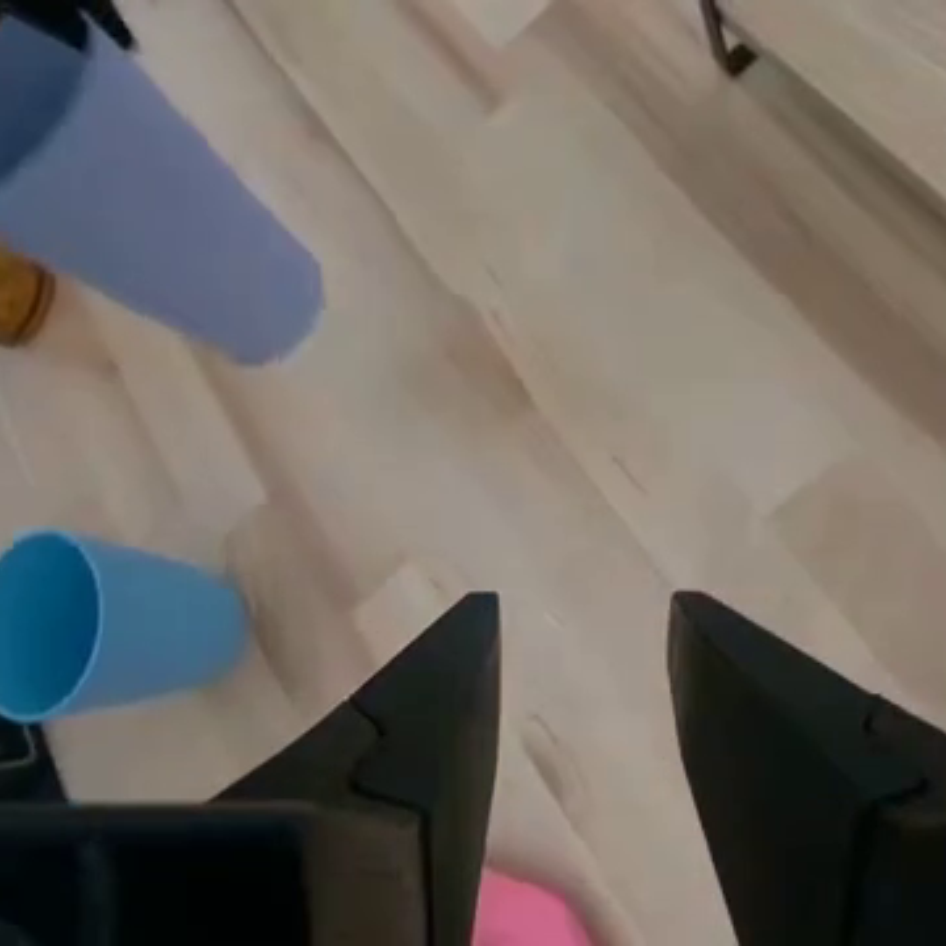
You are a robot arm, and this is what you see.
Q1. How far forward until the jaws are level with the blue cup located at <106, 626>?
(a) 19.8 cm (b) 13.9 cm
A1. (a) 19.8 cm

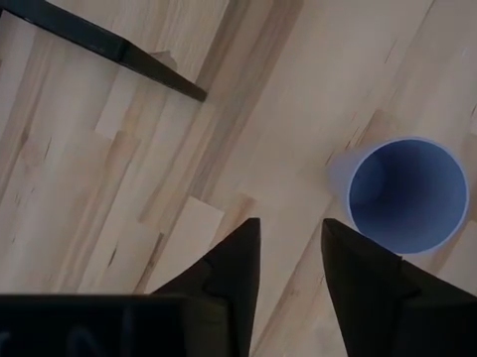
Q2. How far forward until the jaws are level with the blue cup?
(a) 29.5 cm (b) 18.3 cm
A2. (b) 18.3 cm

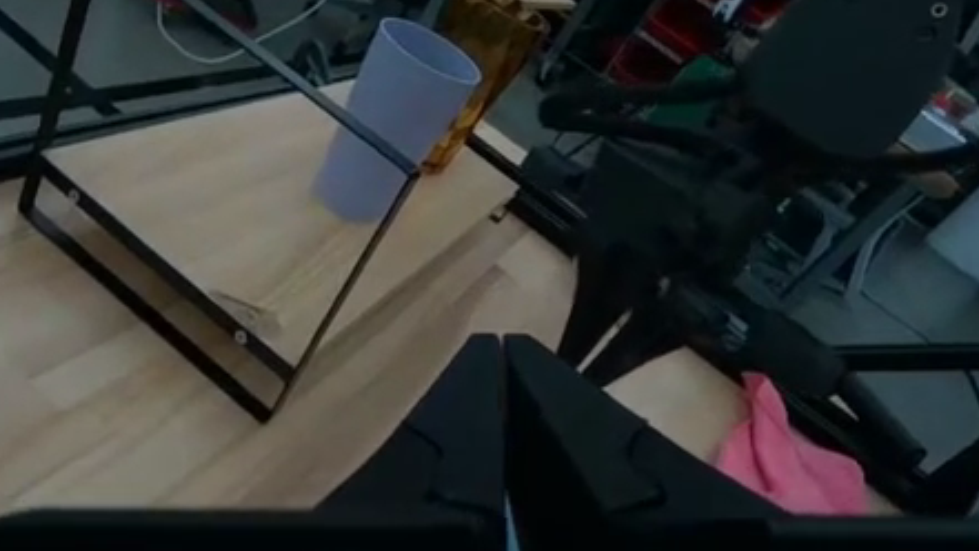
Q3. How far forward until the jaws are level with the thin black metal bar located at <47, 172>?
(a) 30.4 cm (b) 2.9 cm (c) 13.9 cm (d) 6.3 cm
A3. (a) 30.4 cm

